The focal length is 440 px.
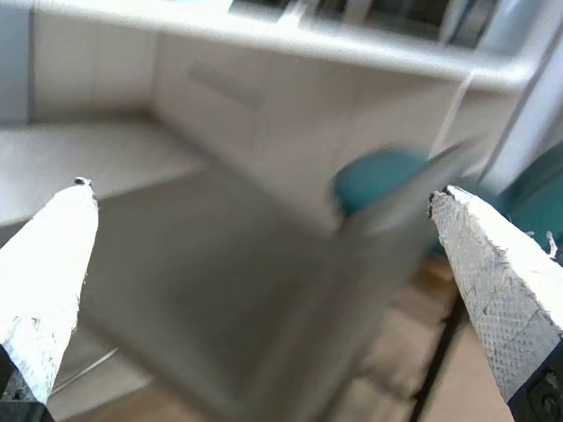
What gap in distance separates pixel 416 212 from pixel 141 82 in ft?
7.95

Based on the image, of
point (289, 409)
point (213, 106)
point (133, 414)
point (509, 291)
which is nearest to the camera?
point (509, 291)

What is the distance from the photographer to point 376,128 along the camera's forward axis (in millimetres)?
1619

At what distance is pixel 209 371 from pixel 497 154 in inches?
62.55

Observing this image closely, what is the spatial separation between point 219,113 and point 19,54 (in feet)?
3.23

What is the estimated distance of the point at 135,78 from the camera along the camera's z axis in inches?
97.83

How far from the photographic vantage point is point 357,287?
39.1 cm

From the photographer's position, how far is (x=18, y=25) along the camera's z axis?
74.17 inches

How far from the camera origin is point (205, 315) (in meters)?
0.47

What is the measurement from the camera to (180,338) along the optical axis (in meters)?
0.42

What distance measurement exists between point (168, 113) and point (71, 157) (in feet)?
2.33

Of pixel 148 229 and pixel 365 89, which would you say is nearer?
pixel 148 229

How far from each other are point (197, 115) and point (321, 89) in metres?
0.82

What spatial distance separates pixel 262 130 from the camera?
2.01m

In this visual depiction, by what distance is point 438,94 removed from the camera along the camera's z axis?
146.0cm

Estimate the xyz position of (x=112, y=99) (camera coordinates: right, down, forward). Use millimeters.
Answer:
(-979, -650, 2433)

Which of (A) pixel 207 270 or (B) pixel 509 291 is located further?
(A) pixel 207 270

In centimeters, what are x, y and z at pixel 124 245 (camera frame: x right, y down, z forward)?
(-20.1, 4.4, 53.4)

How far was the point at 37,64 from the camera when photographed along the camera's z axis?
206.9cm

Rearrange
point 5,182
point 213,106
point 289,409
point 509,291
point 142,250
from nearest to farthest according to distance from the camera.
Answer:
point 509,291 → point 289,409 → point 142,250 → point 5,182 → point 213,106

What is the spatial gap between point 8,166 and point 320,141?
130.5 centimetres

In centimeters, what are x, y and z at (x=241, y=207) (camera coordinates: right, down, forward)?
(-6.9, -0.6, 72.7)

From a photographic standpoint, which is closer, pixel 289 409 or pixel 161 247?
pixel 289 409
